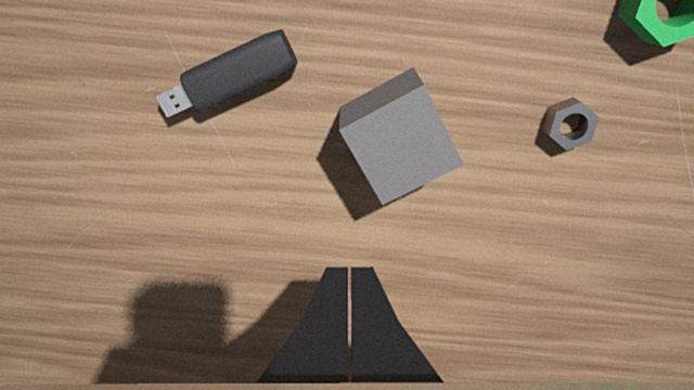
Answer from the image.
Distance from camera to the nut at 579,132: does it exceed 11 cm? yep
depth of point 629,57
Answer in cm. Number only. 19.7
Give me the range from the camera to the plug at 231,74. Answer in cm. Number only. 18.7
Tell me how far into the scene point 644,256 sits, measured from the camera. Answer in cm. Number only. 23.0
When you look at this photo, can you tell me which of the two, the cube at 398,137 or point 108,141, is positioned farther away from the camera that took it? point 108,141
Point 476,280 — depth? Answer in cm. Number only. 23.5
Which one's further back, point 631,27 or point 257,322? point 257,322
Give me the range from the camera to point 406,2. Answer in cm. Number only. 19.0
